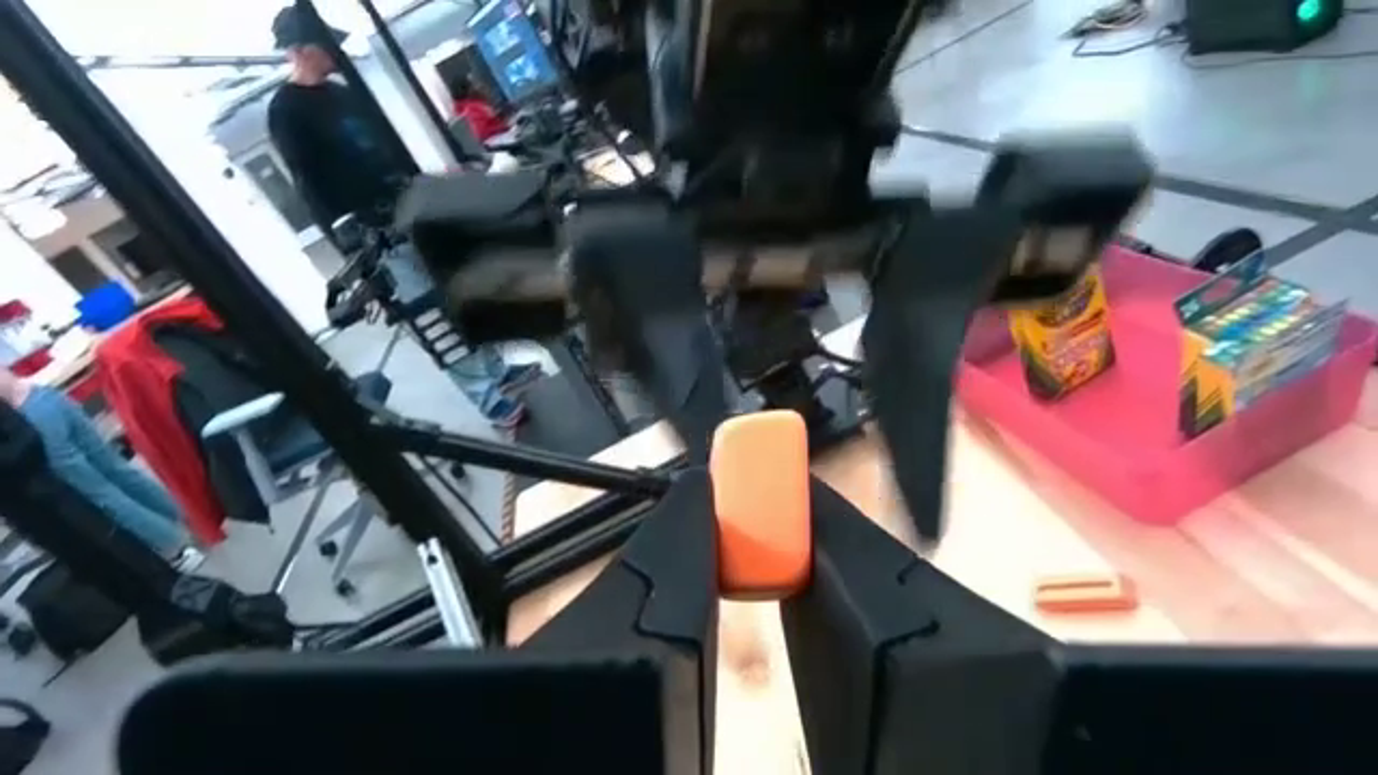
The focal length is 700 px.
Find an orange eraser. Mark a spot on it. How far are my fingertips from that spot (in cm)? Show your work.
Where the fingertips would meet: at (752, 501), depth ≈ 10.9 cm
Orange eraser: at (758, 461), depth ≈ 8.7 cm
Forward = object depth − fingertip depth = 8.7 − 10.9 = -2.2 cm
Right of the fingertips ≈ -0.1 cm
Down from the fingertips ≈ -0.9 cm
Total distance = √(forward² + right² + down²) = √((-2.2)² + (-0.1)² + (-0.9)²) = 2.4 cm
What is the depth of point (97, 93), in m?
0.482
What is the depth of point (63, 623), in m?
2.981
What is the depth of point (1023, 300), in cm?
21.2
